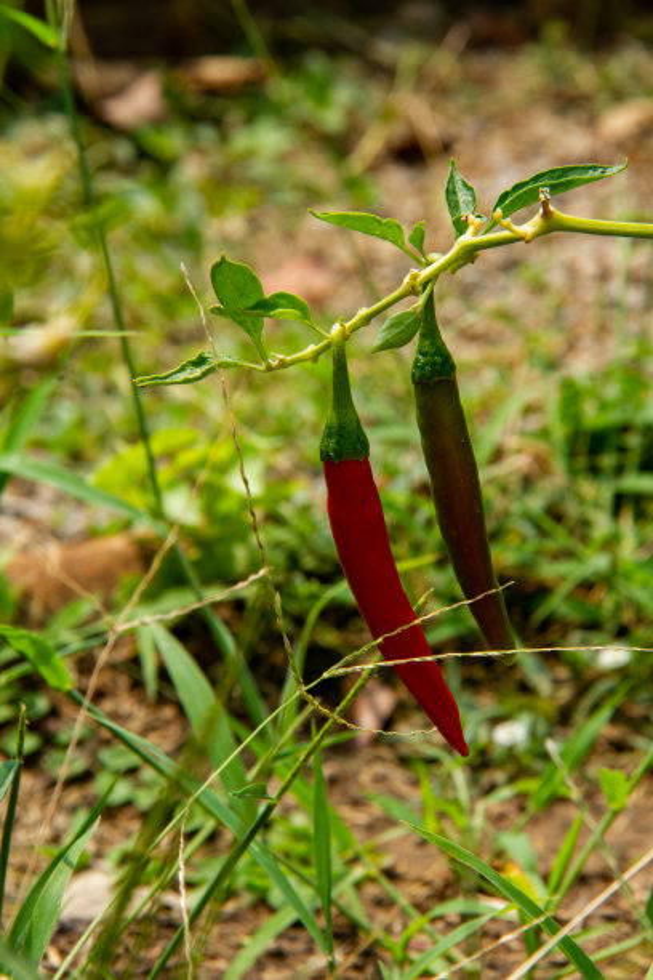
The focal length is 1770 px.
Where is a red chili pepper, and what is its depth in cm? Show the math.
Pixel: (375, 554)
Endpoints: (333, 333), (461, 753)
Size in the image = √((461 − 333)² + (753 − 333)²) = 439 px
Real size ≈ 10.6 cm
Distance = focal length × real size / size in the image = 1770 × 10.6 / 439 = 42.7 cm
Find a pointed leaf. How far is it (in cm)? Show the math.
Pixel: (552, 184)
Endpoints: (492, 208), (626, 160)
Size in the image = √((626 − 492)² + (208 − 160)²) = 142 px
Real size ≈ 3.2 cm
Distance = focal length × real size / size in the image = 1770 × 3.2 / 142 = 39.9 cm
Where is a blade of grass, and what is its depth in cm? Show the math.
Pixel: (256, 828)
Endpoints: (148, 979), (365, 674)
Size in the image = √((365 − 148)² + (979 − 674)²) = 374 px
Real size ≈ 8.8 cm
Distance = focal length × real size / size in the image = 1770 × 8.8 / 374 = 41.6 cm
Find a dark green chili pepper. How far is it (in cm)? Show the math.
Pixel: (456, 481)
Endpoints: (424, 301), (492, 647)
Size in the image = √((492 − 424)² + (647 − 301)²) = 353 px
Real size ≈ 8.2 cm
Distance = focal length × real size / size in the image = 1770 × 8.2 / 353 = 41.1 cm
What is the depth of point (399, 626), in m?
0.437
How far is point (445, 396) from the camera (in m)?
0.402
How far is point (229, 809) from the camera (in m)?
0.467
